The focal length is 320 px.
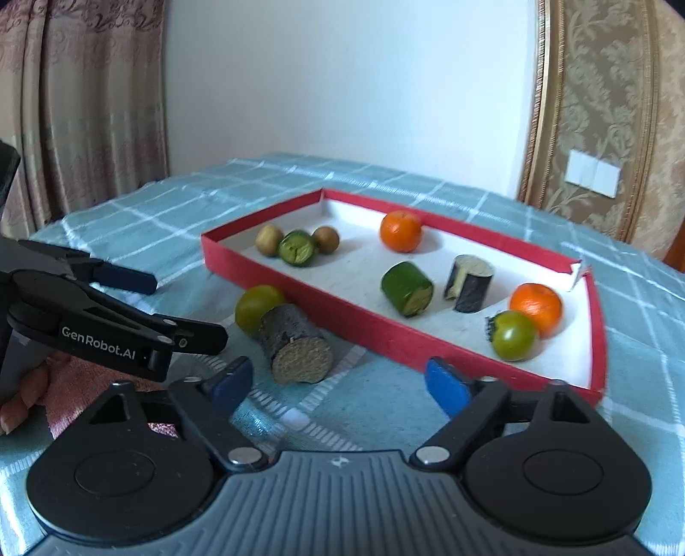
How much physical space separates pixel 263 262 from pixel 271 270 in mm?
78

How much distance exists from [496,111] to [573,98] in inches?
9.09

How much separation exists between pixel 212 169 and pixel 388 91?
52.0cm

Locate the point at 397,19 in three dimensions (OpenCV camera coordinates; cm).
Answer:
(15.9, -72.9, 64.3)

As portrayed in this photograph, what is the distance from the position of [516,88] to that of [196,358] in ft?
3.058

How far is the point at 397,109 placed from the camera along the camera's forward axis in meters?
0.782

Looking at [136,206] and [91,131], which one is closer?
[136,206]

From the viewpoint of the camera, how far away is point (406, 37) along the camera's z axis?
0.667m

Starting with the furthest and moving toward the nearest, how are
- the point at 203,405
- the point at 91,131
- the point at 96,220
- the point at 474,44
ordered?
the point at 91,131 → the point at 474,44 → the point at 96,220 → the point at 203,405

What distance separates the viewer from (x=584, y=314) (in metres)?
0.212

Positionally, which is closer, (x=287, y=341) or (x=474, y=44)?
(x=287, y=341)

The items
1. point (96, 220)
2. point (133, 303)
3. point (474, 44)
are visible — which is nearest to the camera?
point (133, 303)

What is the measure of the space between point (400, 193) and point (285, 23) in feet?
2.404

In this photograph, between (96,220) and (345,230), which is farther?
(96,220)

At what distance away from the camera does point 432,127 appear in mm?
779

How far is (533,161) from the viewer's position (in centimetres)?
65.4

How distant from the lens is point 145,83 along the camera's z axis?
832mm

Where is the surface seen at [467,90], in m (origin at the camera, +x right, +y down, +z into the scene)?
(0.342, -0.523, 0.696)

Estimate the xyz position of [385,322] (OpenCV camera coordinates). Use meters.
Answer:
(0.025, 0.020, 0.172)

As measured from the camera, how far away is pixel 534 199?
0.701 m

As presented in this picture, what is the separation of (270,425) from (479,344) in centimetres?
14.6

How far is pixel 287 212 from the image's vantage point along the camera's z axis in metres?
0.341

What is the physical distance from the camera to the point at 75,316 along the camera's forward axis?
9.0 cm
